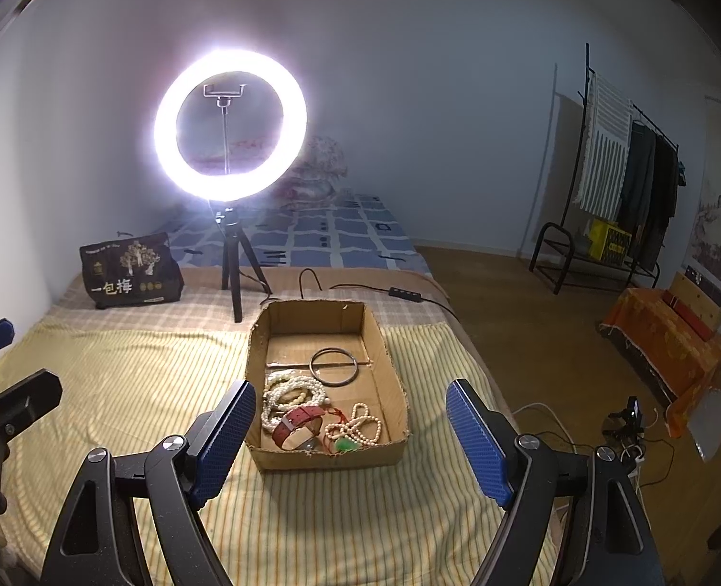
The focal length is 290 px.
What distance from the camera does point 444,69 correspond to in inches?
51.68

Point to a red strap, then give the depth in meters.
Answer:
(300, 424), 0.269 meters

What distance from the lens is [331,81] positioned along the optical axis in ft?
4.367

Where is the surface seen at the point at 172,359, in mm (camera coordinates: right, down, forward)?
(-296, 102, 387)

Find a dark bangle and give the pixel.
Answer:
(334, 366)

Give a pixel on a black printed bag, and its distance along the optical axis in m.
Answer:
[130,273], 0.468 m

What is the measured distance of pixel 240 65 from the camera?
0.323 m

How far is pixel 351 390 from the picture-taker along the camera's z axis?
385mm

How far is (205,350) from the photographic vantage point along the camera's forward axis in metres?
0.416

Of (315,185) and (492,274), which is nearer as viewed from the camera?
(315,185)

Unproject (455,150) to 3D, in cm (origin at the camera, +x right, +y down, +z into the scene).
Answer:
(58.2, -87.5, 159.0)

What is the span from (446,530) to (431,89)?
187.5cm

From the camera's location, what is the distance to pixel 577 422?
27.96 inches

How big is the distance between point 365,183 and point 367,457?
1.624 meters

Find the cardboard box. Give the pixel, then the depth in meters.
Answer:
(281, 457), 0.242 meters

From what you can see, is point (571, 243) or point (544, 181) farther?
point (544, 181)

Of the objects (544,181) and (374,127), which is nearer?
(374,127)

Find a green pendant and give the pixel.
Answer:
(346, 446)

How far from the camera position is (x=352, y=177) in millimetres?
1644

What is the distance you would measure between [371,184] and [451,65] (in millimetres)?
934

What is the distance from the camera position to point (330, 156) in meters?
1.113

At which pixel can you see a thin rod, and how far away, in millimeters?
[290, 365], 409 millimeters

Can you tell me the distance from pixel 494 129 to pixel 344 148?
963 millimetres
